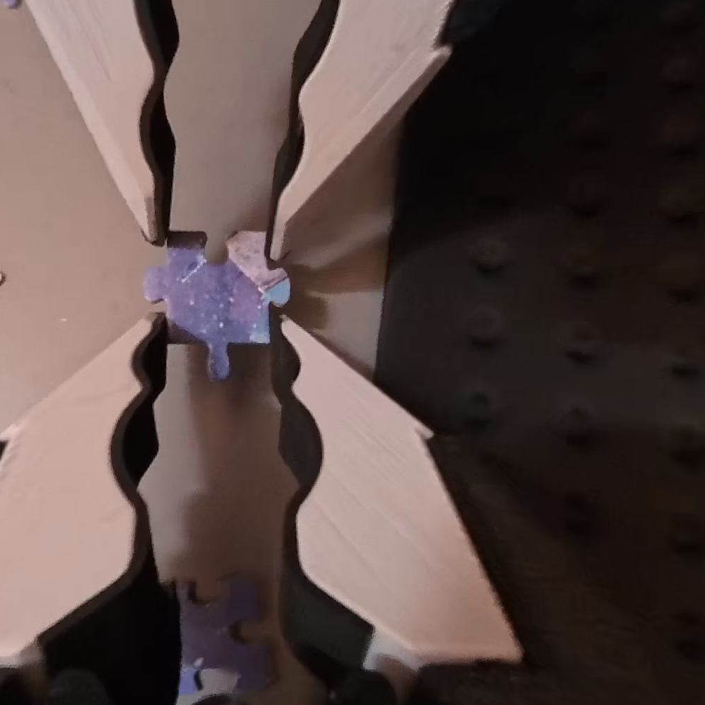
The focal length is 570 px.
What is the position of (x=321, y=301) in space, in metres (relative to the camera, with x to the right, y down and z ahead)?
(-0.012, -0.015, 0.176)

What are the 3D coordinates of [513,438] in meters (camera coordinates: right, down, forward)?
(0.037, 0.022, 0.154)

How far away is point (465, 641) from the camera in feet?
0.221

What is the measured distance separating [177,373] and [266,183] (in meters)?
0.069

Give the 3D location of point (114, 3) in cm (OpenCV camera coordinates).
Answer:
(-4.1, -5.9, 9.1)

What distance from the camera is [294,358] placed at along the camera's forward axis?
0.118m

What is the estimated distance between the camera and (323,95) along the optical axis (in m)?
0.106

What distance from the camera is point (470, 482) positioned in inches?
3.57

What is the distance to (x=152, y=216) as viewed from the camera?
5.07 inches

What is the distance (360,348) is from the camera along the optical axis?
0.174 metres

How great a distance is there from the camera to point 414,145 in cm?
18.5

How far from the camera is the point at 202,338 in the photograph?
0.139 metres

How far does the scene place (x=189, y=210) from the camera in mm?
175
